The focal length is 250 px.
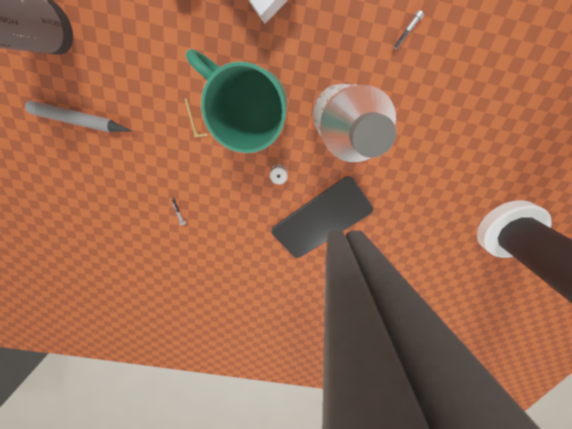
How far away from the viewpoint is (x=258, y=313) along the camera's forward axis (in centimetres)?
48.8

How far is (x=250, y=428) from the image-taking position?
1.953 m

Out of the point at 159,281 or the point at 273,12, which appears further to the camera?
the point at 159,281

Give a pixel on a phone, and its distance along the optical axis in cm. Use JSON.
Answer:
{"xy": [323, 217], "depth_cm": 37.9}

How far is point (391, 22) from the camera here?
0.275 metres

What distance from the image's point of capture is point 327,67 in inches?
11.64

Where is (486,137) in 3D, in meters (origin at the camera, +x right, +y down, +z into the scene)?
(0.261, -0.101, 0.328)

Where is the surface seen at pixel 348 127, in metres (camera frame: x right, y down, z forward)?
(0.048, -0.067, 0.194)

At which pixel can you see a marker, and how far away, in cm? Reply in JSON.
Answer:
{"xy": [73, 117], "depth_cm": 31.2}

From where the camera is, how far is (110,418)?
192.6 cm

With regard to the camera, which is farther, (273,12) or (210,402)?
(210,402)

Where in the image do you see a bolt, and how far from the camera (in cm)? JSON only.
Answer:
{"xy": [409, 28], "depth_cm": 27.1}

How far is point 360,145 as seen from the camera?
180mm

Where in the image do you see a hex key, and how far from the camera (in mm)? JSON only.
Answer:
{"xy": [192, 121], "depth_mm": 324}

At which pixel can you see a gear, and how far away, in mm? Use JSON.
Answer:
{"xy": [279, 173], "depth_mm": 334}

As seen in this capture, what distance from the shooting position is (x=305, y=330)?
0.508m

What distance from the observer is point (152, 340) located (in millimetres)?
532

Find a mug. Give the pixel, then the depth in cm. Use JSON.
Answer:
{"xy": [240, 103], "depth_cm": 31.2}

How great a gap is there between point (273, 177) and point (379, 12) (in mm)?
215

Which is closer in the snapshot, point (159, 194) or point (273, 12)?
point (273, 12)

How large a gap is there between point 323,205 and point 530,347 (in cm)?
55.1

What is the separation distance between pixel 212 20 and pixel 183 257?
13.31 inches

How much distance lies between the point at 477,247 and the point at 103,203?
0.592 m
